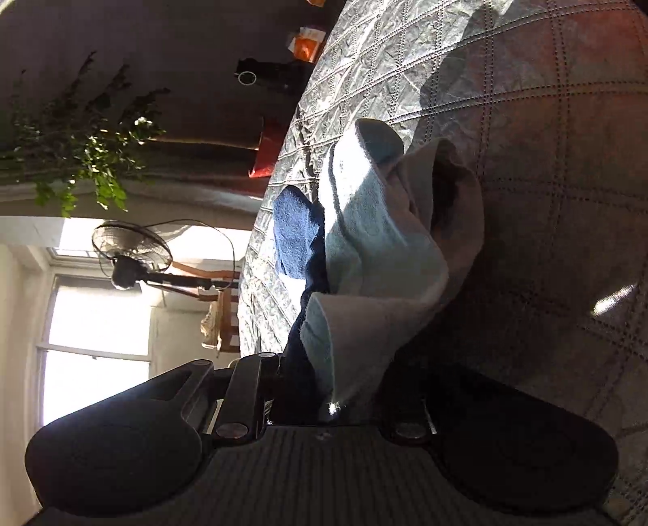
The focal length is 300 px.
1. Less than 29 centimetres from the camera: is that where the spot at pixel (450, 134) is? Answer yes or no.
Yes
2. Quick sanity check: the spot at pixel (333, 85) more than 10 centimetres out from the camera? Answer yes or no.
Yes
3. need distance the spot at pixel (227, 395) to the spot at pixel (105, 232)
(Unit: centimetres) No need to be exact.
139 centimetres
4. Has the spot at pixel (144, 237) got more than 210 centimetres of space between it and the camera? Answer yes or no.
No
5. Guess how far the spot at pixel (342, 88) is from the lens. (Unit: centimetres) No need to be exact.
Roughly 31 centimetres.
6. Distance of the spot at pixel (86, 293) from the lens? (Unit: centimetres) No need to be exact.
Depth: 223 centimetres.
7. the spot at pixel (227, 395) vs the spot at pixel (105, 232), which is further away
The spot at pixel (105, 232) is the more distant one.
